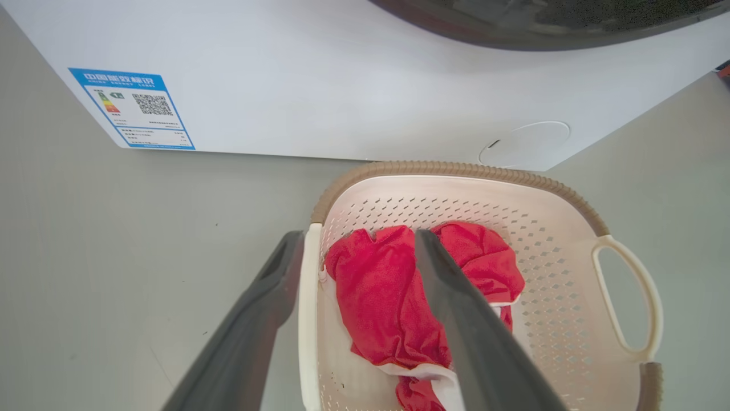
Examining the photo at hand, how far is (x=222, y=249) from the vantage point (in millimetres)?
297

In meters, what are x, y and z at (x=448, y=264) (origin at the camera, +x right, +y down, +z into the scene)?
(0.025, 0.020, 0.081)

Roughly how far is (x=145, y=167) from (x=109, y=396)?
22.7cm

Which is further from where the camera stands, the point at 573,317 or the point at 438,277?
the point at 573,317

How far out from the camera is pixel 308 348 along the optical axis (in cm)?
15.7

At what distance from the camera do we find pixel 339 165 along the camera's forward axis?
36.6 centimetres

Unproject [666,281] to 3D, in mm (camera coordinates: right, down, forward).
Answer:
(525, 148, 444)

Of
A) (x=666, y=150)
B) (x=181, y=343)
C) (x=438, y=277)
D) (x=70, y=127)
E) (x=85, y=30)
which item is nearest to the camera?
(x=438, y=277)

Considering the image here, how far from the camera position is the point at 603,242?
0.260m

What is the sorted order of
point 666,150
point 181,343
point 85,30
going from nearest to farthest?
point 85,30 → point 181,343 → point 666,150

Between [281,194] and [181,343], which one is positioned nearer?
[181,343]

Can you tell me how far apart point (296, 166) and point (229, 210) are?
95 millimetres

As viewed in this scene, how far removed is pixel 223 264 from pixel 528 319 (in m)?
0.349

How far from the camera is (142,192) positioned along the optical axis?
11.78 inches

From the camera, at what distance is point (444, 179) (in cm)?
25.3

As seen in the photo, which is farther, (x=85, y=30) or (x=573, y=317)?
(x=573, y=317)

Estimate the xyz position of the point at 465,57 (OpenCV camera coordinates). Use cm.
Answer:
(8.2, -11.0, 21.7)

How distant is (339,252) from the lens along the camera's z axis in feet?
0.969

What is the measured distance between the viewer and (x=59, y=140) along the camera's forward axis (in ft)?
0.976

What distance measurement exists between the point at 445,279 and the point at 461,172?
19.6 cm

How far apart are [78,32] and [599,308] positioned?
0.487 metres

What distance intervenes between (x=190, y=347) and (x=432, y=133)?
33.0 cm

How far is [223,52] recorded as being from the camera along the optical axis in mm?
205
